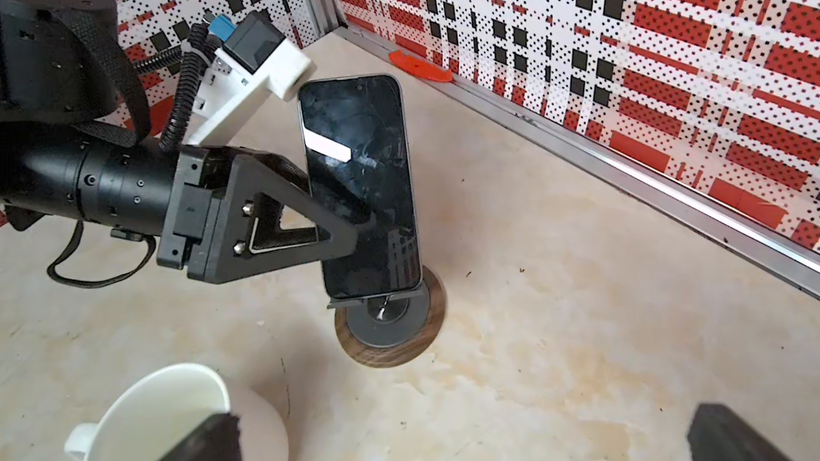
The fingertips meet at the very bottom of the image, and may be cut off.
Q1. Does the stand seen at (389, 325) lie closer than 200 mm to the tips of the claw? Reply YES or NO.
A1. NO.

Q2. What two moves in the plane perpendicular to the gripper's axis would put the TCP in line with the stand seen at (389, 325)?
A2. Left by 61 mm, down by 179 mm.

